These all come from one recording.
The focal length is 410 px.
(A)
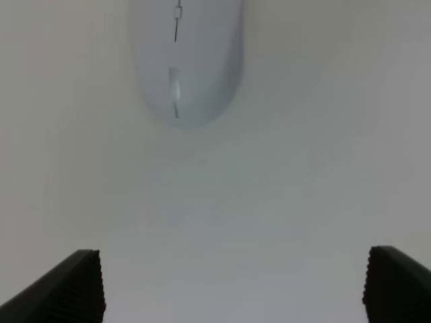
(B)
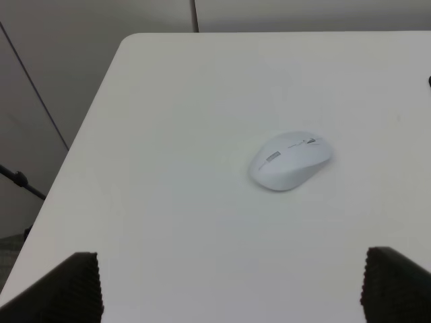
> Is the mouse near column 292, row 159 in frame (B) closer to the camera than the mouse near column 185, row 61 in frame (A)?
no
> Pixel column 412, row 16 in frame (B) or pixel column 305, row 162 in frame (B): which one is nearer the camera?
pixel column 305, row 162 in frame (B)
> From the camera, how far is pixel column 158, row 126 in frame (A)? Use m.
0.238 m
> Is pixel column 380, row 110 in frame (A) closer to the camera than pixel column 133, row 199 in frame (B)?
yes
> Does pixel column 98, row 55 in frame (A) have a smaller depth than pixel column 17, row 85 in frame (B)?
yes
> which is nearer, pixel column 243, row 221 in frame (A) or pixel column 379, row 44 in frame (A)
pixel column 379, row 44 in frame (A)
